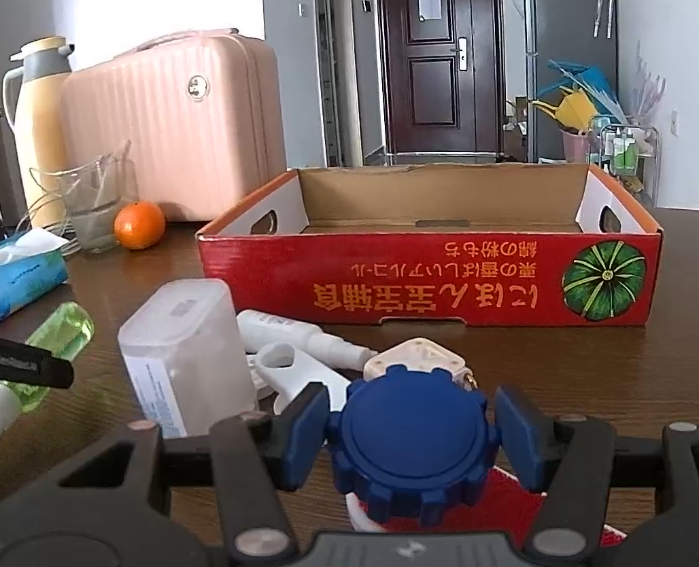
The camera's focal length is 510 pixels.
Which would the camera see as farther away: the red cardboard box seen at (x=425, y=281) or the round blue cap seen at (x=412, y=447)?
red cardboard box
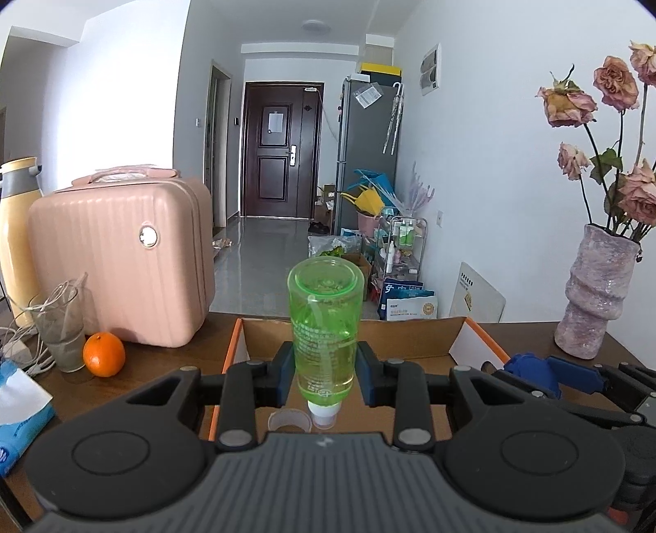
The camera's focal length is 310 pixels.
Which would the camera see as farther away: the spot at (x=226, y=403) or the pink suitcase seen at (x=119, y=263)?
pink suitcase seen at (x=119, y=263)
